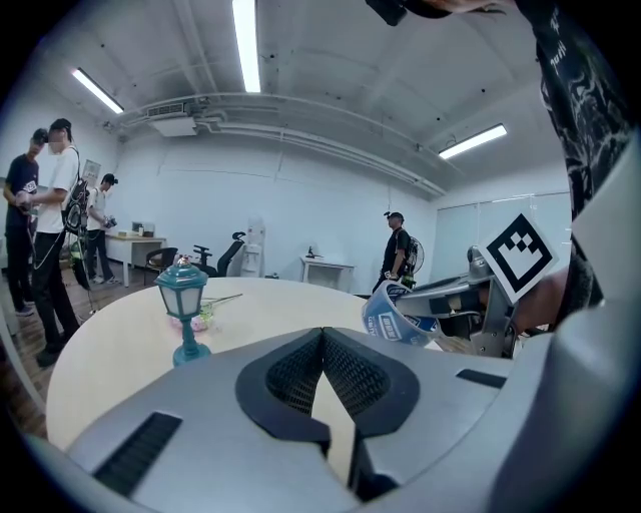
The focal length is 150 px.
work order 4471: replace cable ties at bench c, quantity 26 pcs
Input: Estimate the distance that separates point column 340, row 161 and the small teal lantern near column 184, row 301. A rough figure will do.
Output: 3.6 m
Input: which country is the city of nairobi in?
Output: kenya
Input: Depth of point column 268, row 239 from the viewer? A rough figure will do.
Output: 2.7 m
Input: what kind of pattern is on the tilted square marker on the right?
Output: it has a black and white blocky pattern, like a checkered code.
Input: Estimate the camera's range to point column 347, row 286. A rough figure will do.
Output: 3.0 m
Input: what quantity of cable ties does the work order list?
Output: the work order lists 26 pcs of cable ties.
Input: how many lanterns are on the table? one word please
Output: one
Input: Quick one: depth of point column 308, row 153? A rough figure will do.
Output: 2.8 m
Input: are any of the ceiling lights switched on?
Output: yes, the long ceiling lights are lit up.
